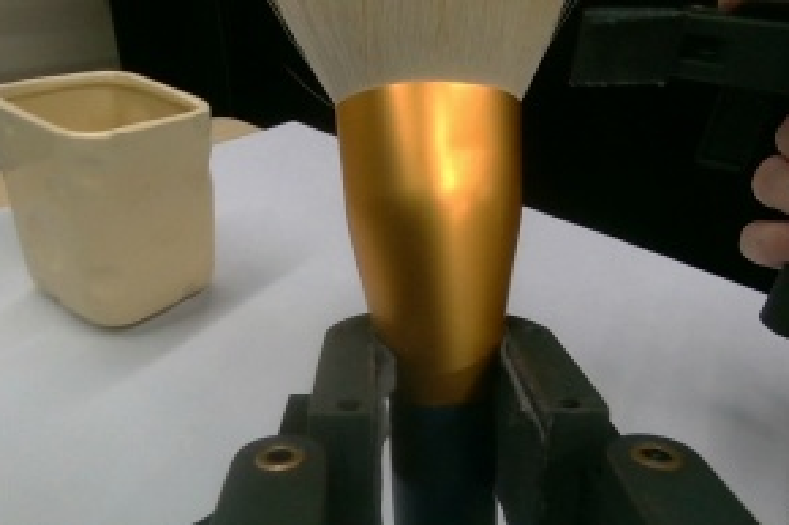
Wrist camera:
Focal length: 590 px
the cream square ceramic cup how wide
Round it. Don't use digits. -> ten centimetres
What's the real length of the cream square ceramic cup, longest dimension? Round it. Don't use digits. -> fourteen centimetres
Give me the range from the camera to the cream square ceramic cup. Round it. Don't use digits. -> twenty-eight centimetres
